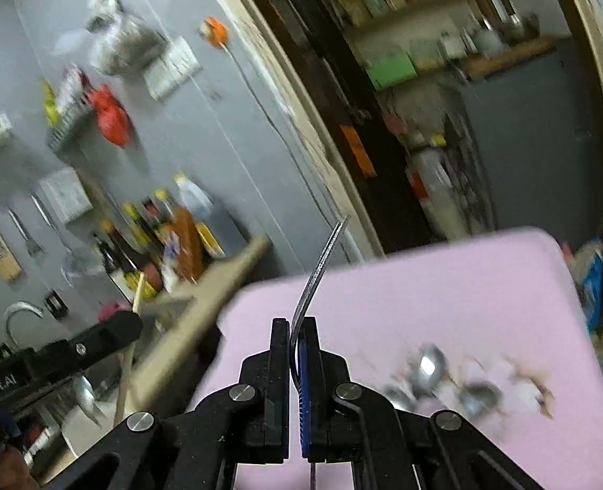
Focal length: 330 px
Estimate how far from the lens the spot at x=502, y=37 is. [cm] It's about 81.5 centimetres away.
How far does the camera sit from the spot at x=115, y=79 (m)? Approximately 0.739 metres.
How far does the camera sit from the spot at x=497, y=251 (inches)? The depth is 14.4 inches.
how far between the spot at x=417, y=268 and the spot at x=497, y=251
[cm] roughly 11.3 centimetres
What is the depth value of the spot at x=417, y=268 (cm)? Looks like 41.9 centimetres.
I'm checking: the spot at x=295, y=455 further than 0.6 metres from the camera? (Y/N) N
